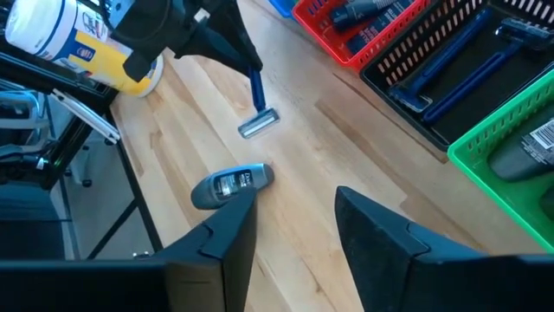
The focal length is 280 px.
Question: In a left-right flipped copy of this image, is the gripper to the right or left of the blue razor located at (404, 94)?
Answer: right

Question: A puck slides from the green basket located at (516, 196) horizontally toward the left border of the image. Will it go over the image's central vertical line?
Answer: yes

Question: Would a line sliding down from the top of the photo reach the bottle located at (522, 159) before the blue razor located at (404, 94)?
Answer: no

